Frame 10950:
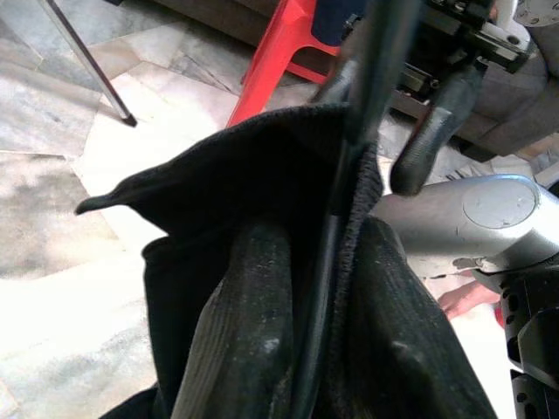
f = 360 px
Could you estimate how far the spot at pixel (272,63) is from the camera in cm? about 81.0 cm
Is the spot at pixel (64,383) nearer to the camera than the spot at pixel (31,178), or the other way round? the spot at pixel (64,383)
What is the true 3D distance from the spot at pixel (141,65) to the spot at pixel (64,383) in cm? about 82.2 cm
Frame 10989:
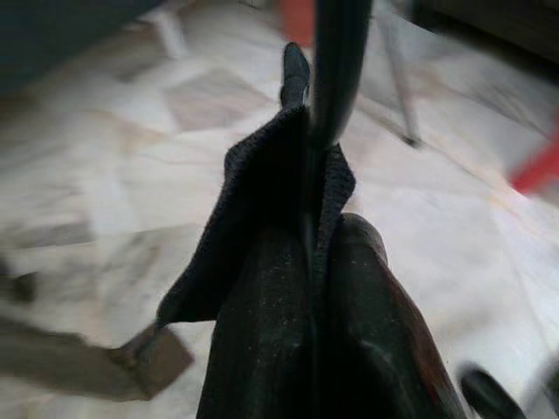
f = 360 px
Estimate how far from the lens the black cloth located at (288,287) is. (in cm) about 5.9 cm
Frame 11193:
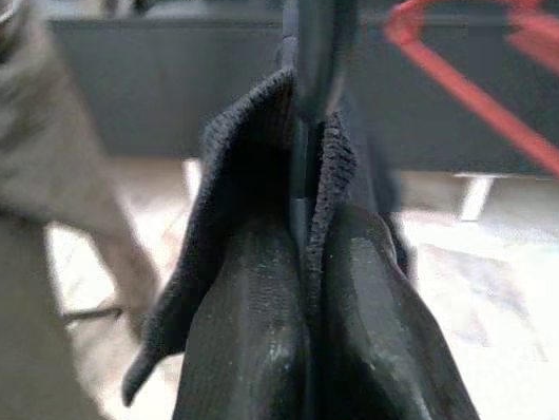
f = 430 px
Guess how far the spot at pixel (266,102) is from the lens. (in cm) about 7.2 cm
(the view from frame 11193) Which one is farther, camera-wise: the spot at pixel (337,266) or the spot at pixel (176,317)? the spot at pixel (176,317)
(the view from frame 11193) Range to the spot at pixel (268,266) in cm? about 6.4 cm
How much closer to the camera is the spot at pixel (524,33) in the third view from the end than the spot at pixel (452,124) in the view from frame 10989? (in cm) 76.5 cm
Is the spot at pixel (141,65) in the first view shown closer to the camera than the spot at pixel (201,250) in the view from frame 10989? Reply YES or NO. NO
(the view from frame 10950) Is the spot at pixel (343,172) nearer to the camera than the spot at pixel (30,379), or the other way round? the spot at pixel (343,172)
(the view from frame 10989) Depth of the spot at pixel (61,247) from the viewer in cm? about 81.7 cm
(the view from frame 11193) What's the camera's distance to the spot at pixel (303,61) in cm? about 6.2 cm
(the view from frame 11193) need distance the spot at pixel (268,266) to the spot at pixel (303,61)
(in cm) about 3.1 cm
